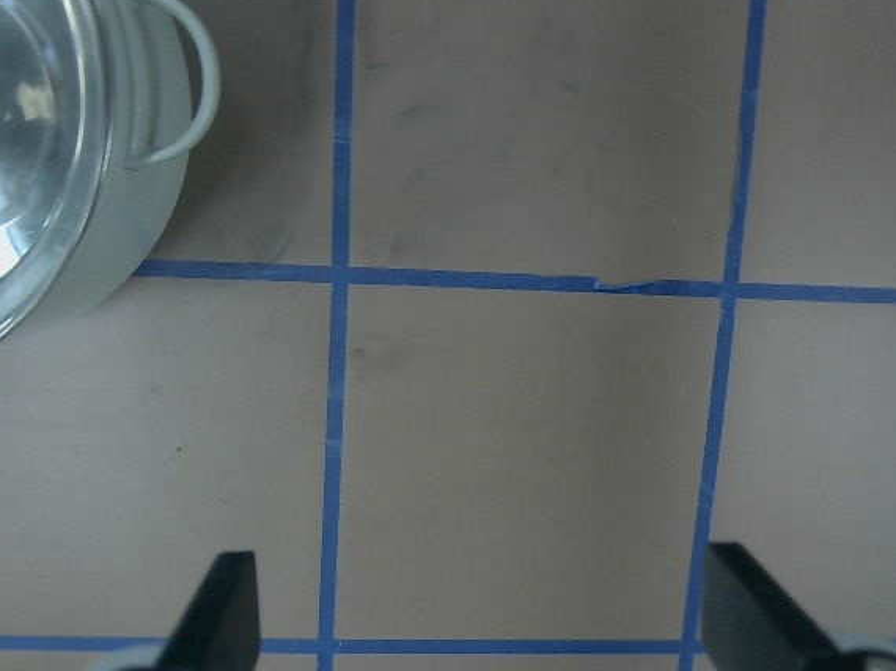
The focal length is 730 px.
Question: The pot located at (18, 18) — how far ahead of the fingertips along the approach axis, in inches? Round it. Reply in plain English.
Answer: Along the tool axis, the pot located at (18, 18) sits beyond the tool tip by 8in.

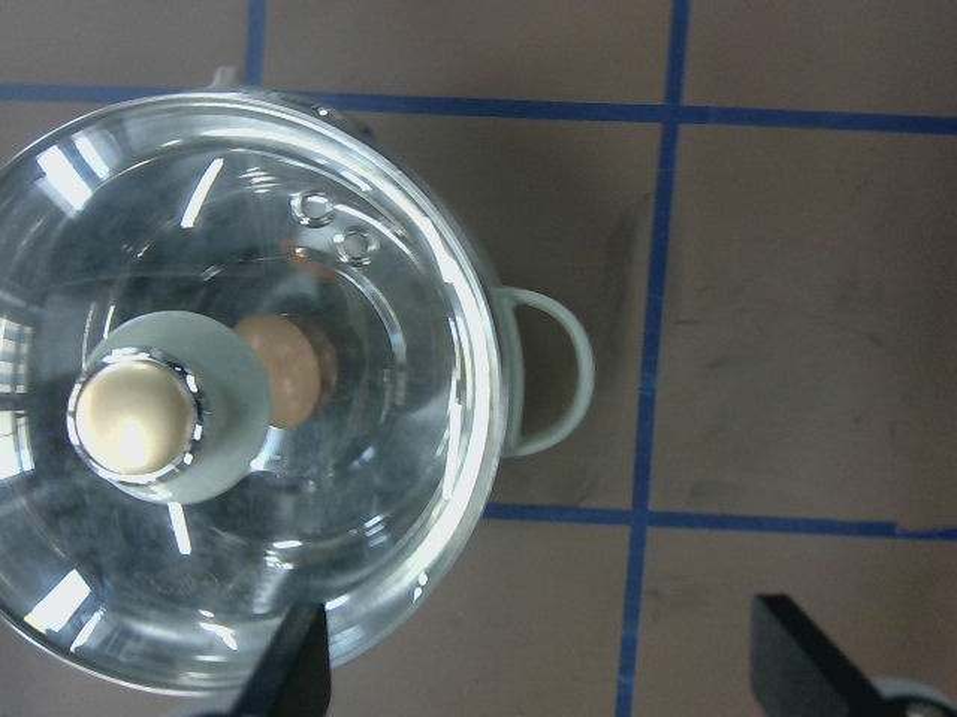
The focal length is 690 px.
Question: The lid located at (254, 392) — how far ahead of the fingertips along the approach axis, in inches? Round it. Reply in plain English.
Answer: Along the tool axis, the lid located at (254, 392) sits beyond the tool tip by 4in.

